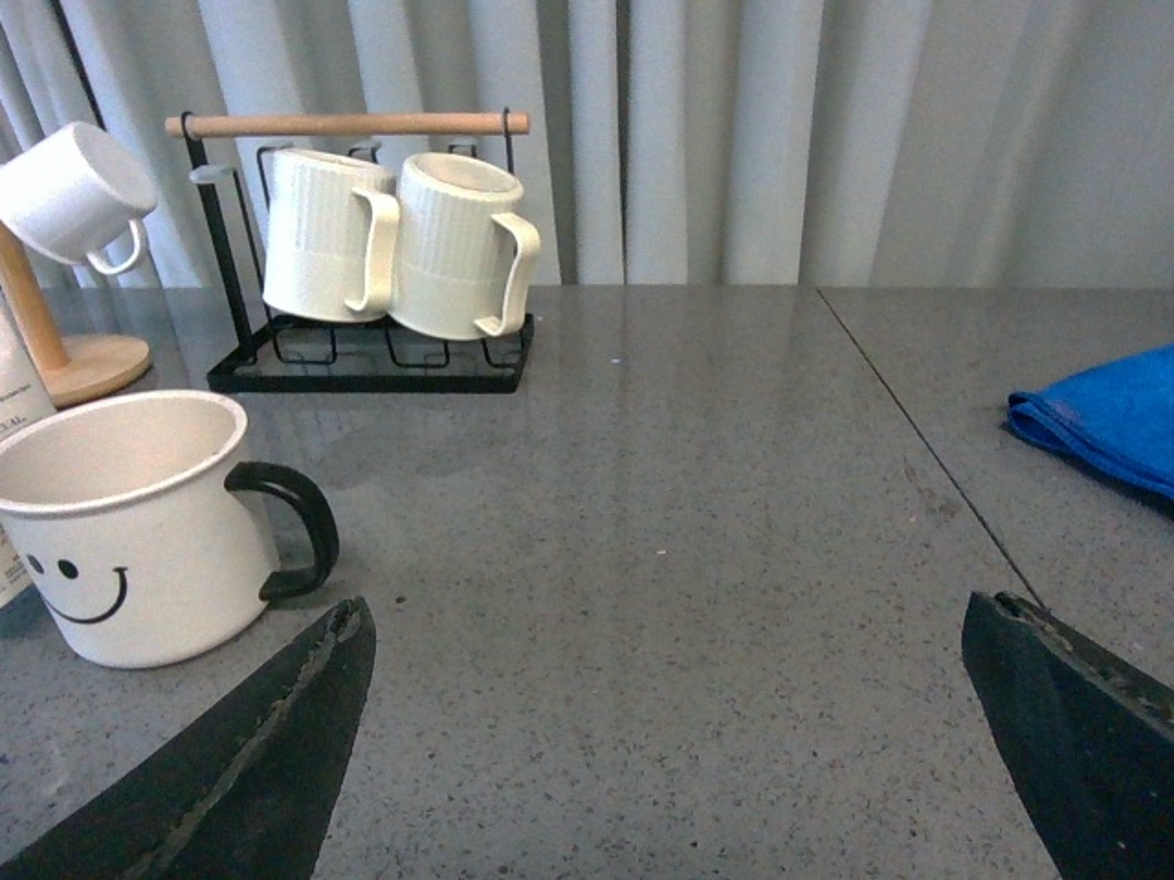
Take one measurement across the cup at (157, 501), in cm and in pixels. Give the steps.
Actual size: about 11.9 cm
Opposite edges: (102, 400), (232, 637)
Apparent size = sqrt((232 - 102)^2 + (637 - 400)^2) = 270 px
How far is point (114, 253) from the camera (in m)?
0.535
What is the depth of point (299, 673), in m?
0.083
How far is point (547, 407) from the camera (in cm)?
50.4
